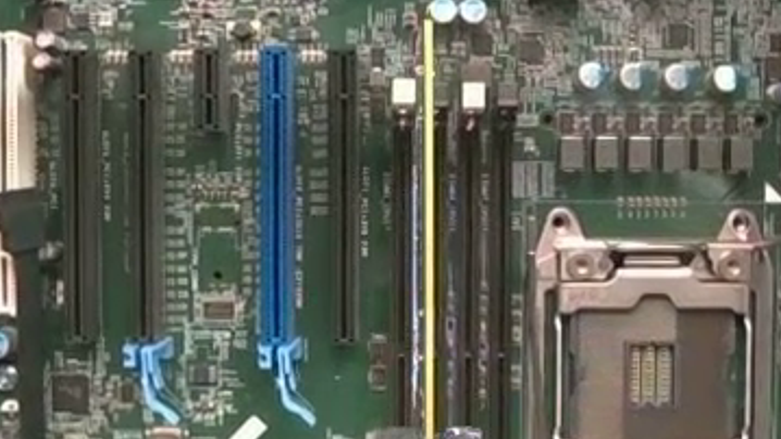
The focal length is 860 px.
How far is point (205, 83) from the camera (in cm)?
25.8
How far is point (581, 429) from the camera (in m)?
0.266
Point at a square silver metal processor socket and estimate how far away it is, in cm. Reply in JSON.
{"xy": [649, 366], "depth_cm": 26.5}
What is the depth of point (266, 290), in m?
0.260
